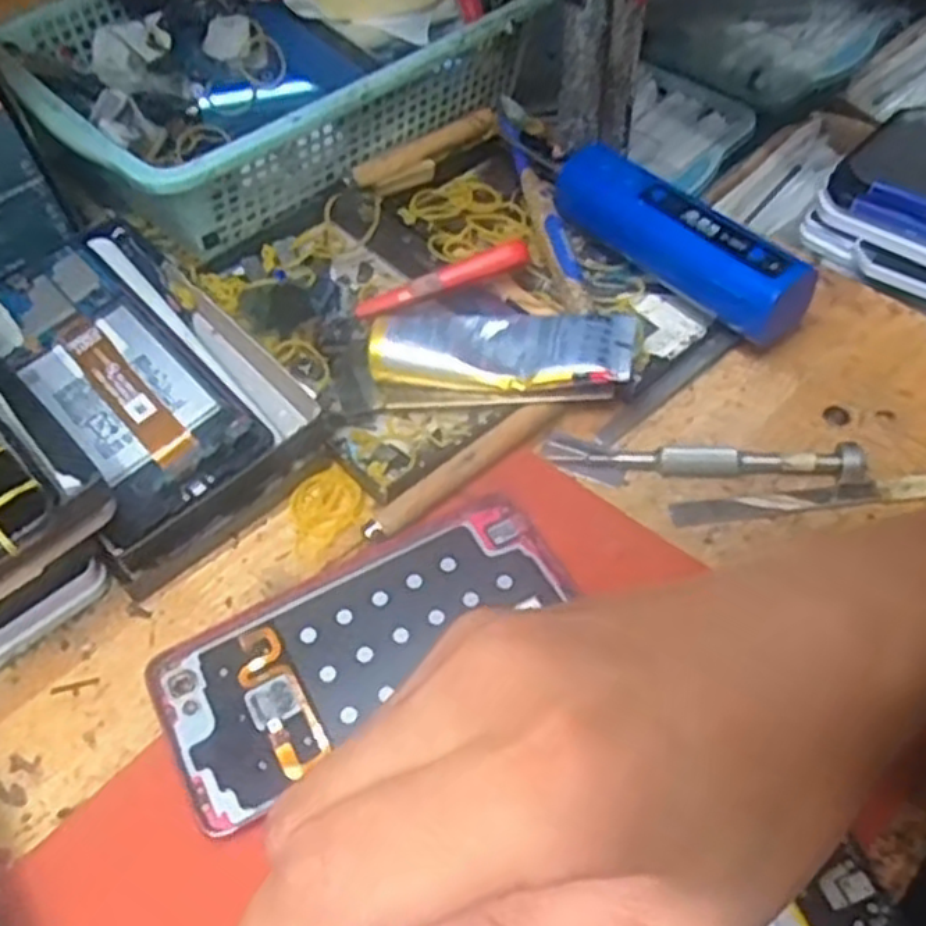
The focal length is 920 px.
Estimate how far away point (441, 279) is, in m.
0.419
